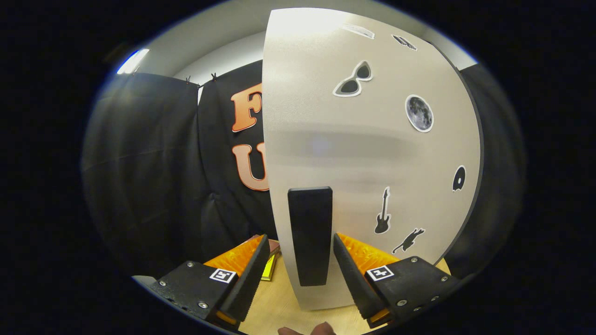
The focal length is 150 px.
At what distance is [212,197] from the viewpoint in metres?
1.024

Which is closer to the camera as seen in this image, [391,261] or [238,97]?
[391,261]

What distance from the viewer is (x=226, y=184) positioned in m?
1.021

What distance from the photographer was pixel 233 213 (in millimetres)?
1041

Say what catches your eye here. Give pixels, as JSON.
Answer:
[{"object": "animal silhouette", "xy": [408, 239]}, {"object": "pale door", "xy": [362, 153]}, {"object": "black handle", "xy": [310, 235]}, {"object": "cabinet door", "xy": [326, 116]}, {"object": "guitar", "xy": [382, 217]}, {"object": "moon", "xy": [419, 113]}]

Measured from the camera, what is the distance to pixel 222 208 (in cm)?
103.4

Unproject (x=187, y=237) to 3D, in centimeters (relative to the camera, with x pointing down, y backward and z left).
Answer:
(56.2, -81.2, 87.0)

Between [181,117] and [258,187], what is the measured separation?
88.0 cm

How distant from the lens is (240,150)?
909mm

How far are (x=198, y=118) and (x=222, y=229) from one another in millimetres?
1026

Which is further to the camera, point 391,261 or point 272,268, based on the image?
point 272,268

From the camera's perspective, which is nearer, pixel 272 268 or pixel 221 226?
pixel 272 268

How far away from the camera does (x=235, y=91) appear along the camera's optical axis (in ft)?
2.796

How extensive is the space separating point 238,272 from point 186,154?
1185 mm

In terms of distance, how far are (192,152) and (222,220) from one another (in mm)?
644

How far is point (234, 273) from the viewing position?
0.067m

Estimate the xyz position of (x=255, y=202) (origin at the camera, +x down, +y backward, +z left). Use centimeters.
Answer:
(21.6, -95.9, 30.3)

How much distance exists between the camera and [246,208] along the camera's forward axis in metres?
0.993
